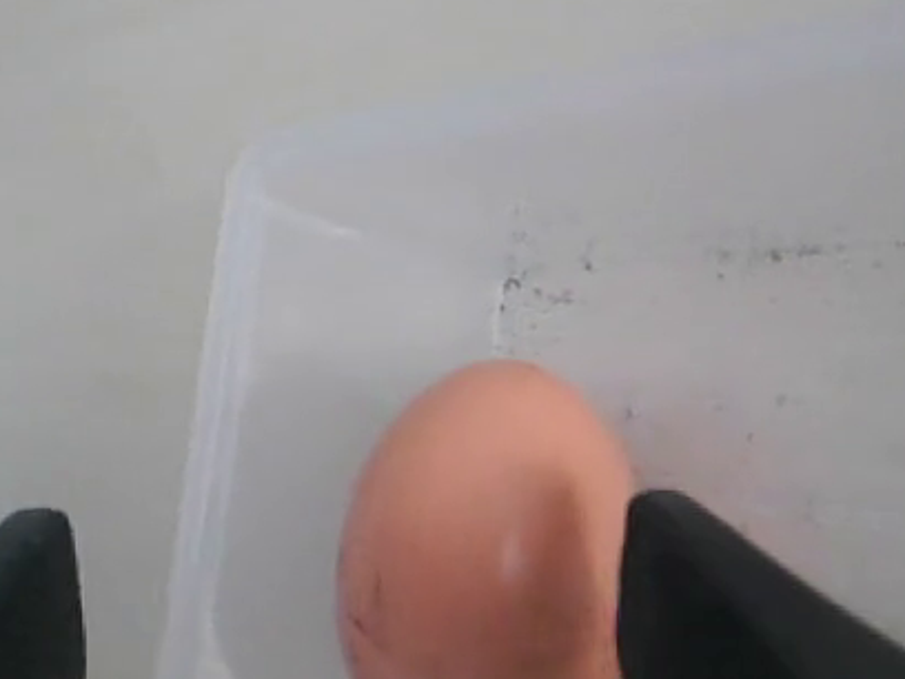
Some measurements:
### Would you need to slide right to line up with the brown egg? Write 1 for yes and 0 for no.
1

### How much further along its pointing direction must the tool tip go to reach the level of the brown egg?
18 mm

